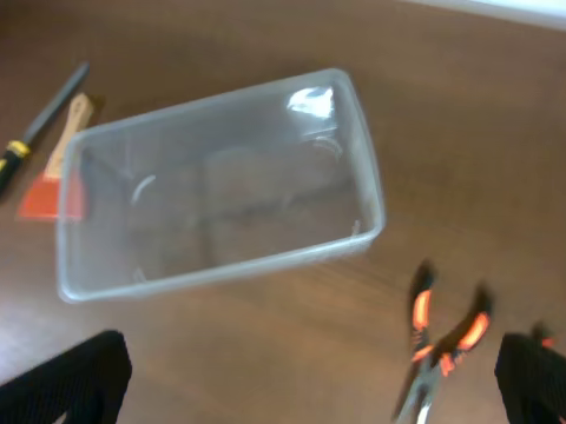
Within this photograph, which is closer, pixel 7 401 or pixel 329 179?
pixel 7 401

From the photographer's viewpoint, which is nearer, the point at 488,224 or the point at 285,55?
the point at 488,224

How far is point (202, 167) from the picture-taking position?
0.51m

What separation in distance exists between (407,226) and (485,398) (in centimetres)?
19.0

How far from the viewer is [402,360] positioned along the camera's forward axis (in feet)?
1.27

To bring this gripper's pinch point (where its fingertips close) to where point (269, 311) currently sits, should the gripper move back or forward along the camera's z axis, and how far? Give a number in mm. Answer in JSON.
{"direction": "forward", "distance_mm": 337}

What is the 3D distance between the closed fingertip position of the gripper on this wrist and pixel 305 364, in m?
0.34

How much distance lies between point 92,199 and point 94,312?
0.15 meters

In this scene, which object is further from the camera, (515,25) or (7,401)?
(515,25)

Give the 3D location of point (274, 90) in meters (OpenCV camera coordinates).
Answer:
(-0.009, -0.130, 0.410)

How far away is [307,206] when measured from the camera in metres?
0.46

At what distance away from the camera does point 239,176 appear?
1.619 feet

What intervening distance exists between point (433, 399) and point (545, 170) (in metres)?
0.29

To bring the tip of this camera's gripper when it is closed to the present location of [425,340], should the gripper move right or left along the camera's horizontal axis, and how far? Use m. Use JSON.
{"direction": "right", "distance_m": 0.141}

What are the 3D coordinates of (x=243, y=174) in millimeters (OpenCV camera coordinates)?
(-49, -47, 493)

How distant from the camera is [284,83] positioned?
0.41 meters

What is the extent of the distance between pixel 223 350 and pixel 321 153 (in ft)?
0.85

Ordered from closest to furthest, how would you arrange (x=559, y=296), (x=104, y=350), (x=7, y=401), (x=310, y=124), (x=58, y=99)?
(x=7, y=401) → (x=104, y=350) → (x=559, y=296) → (x=310, y=124) → (x=58, y=99)

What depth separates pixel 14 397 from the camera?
0.213ft

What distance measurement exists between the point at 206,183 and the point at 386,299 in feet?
0.86

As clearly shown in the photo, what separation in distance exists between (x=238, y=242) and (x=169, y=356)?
0.488 feet

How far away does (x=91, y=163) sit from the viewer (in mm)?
457

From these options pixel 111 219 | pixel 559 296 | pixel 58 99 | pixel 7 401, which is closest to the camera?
pixel 7 401

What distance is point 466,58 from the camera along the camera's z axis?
48.4 centimetres

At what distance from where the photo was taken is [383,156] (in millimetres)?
463

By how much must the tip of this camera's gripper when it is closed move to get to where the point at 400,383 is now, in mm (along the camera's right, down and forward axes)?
(113, 141, 287)

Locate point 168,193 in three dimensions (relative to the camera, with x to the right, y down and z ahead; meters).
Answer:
(-0.147, -0.024, 0.506)
